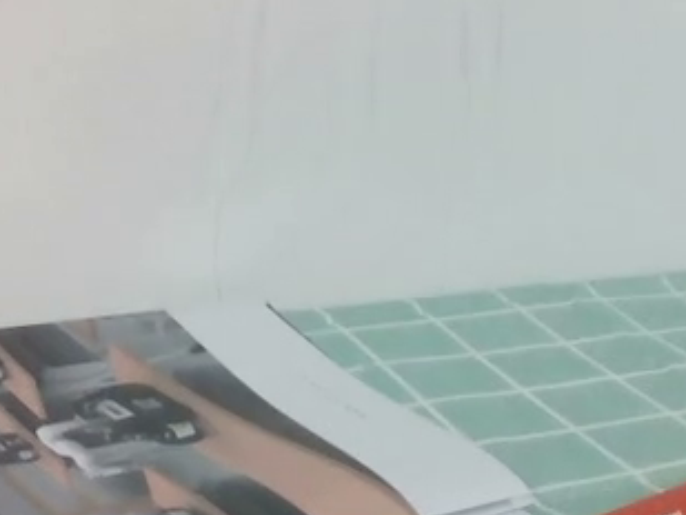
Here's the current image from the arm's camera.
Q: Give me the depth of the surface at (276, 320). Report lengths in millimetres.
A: Its depth is about 625 mm.
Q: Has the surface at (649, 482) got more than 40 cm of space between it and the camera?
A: yep
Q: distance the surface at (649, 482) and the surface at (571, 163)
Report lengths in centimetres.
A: Roughly 23 cm.
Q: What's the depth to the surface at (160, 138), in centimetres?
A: Depth: 60 cm.
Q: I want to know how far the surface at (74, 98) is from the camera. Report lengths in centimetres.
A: Somewhere near 58 cm.
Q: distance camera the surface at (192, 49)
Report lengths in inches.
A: Roughly 23 in from the viewpoint.
